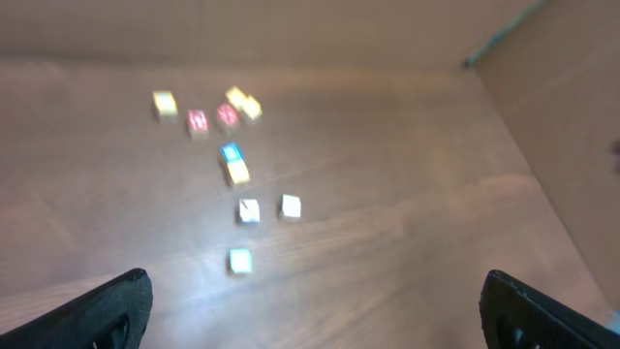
the spot at (401,326) depth estimate: 57.4 centimetres
the spot at (162,137) depth estimate: 55.1 centimetres
the spot at (387,67) depth estimate: 86.7 centimetres
the spot at (295,89) depth estimate: 71.6 centimetres
the spot at (475,70) depth estimate: 105.5 centimetres
the spot at (77,133) depth estimate: 49.9 centimetres
depth reading for the spot at (431,218): 71.0 centimetres
